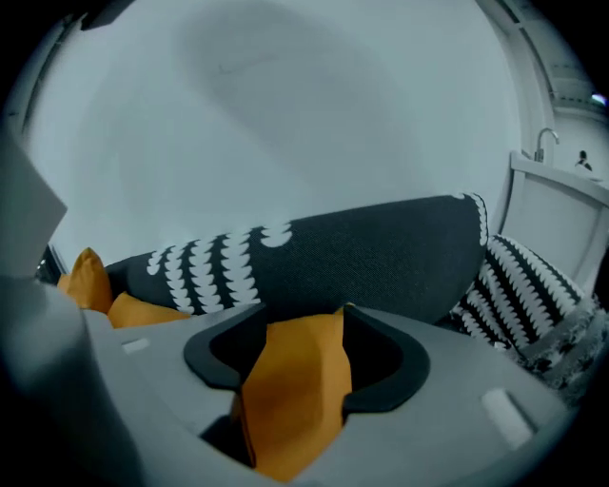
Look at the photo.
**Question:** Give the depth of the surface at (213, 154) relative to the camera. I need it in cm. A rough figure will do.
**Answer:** Approximately 21 centimetres.

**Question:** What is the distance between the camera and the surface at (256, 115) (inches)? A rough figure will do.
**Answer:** Estimated at 7 inches.

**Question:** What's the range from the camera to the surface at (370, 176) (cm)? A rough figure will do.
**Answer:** 24 centimetres, roughly.

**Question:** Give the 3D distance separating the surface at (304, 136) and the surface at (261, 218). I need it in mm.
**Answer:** They're about 162 millimetres apart.

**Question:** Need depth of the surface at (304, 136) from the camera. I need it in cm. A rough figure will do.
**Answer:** Roughly 21 centimetres from the viewpoint.

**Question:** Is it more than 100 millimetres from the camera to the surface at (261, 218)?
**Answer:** Yes.

